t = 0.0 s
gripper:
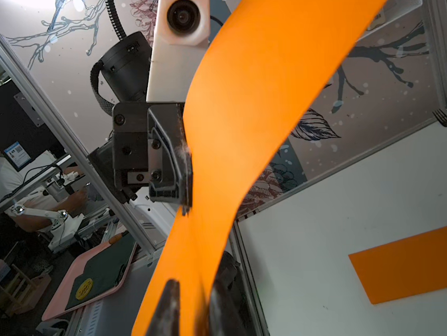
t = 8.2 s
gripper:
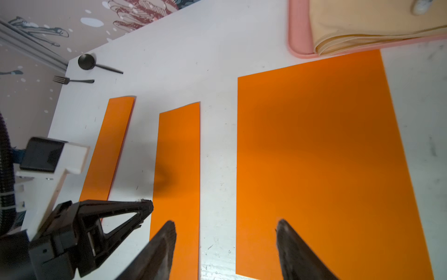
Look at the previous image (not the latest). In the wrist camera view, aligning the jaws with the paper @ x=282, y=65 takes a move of 2.3 cm to the right and 7.2 cm up.
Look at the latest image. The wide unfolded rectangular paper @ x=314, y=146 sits 18.7 cm from the gripper's fingertips.
